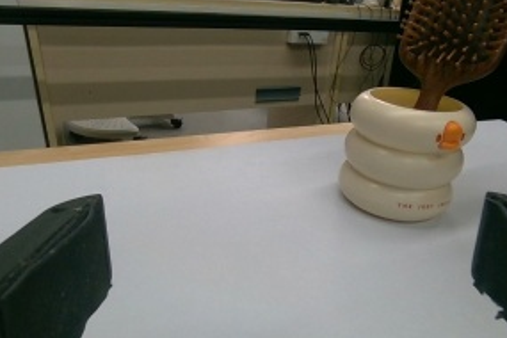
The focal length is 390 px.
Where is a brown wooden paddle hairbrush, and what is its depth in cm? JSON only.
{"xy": [461, 18], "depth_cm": 30.5}
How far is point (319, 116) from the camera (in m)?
1.75
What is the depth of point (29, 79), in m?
1.23
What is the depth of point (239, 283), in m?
0.26
